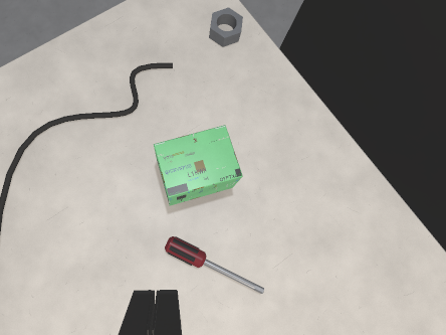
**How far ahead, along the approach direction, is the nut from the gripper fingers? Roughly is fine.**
Close to 35 cm.

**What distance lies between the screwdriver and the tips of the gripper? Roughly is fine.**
Around 23 cm to the screwdriver.

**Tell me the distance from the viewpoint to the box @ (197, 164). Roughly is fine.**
Maybe 34 cm.

